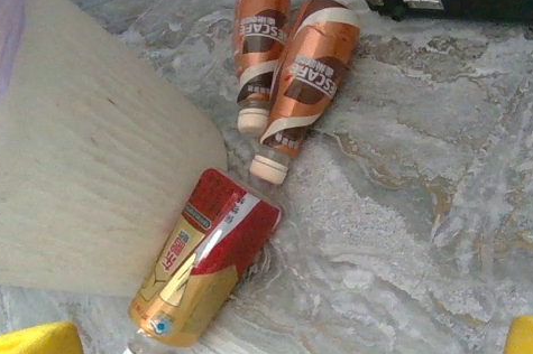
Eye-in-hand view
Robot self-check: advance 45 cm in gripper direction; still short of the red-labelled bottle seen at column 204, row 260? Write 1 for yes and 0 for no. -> 0
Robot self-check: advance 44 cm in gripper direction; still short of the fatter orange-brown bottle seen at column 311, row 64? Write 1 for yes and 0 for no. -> 0
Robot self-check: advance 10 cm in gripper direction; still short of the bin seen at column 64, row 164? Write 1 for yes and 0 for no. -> 1
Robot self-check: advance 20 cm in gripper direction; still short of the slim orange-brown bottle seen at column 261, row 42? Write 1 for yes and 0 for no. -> 1
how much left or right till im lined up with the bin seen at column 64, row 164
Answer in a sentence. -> With respect to the gripper tips, the lateral displacement of the bin seen at column 64, row 164 is 0.151 m to the left.
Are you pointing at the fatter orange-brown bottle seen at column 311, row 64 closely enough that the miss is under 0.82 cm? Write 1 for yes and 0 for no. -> 0
